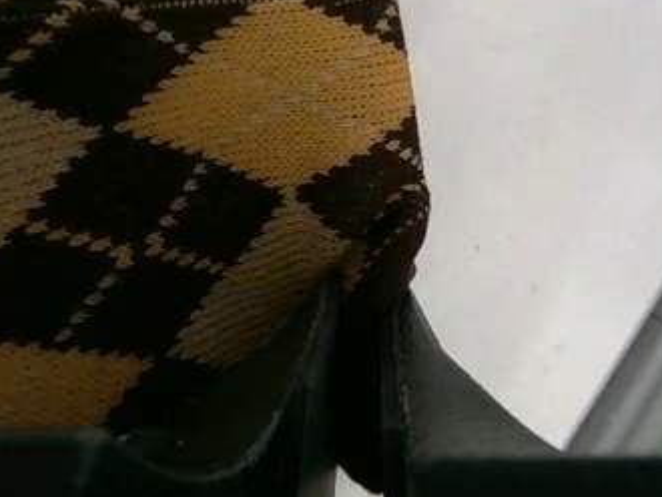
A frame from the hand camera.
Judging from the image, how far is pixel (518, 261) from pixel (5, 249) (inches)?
5.6 inches

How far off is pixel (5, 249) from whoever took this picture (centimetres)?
10.8 centimetres

